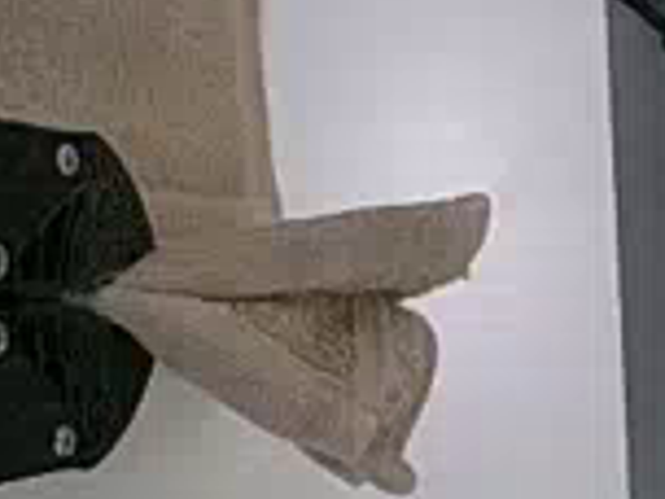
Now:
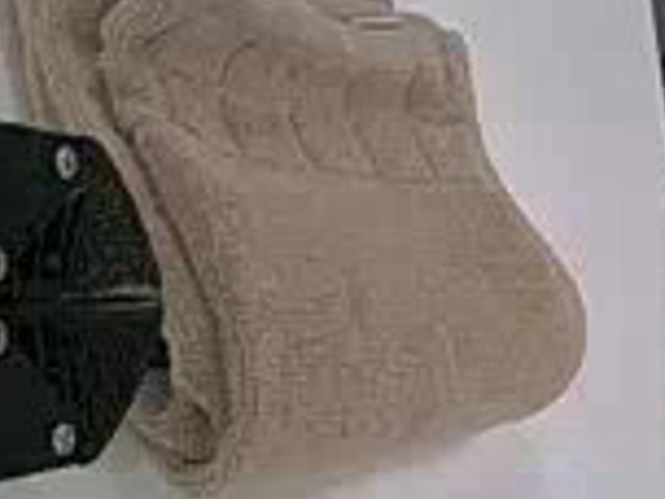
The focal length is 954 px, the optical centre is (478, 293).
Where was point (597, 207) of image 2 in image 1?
[494, 51]
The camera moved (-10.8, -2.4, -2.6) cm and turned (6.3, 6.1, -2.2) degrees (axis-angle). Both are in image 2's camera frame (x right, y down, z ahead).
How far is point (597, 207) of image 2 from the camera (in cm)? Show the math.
In image 1: (494, 51)
Lens distortion: small
Corrected for the turn = (494, 51) rotated by (-6.3, -6.1, 2.2) degrees = (400, 158)
Disparity in x = 400 − 597 = -197 px
Pixels from centre = 400 − 478 = -78 px
Depth = (focal length × move right − pixels from centre × move ahead) / disparity = (954 × (-10.8) − (-78) × (-2.6)) / (-197) = (-10303.2 − 202.8) / (-197) = -10506 / (-197) = 53.3 cm
